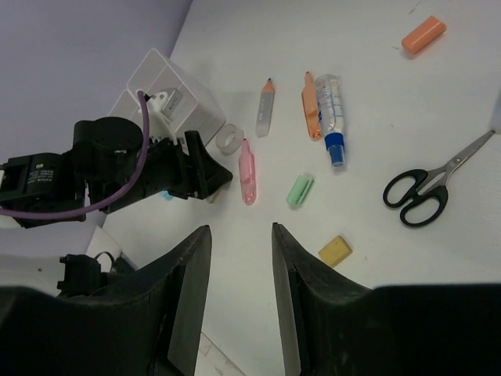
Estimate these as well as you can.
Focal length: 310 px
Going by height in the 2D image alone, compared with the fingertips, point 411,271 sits lower.
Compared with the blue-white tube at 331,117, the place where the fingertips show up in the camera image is lower.
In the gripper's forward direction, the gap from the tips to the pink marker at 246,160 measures 0.270 meters.
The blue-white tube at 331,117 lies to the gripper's right.
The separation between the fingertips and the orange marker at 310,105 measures 0.327 meters.
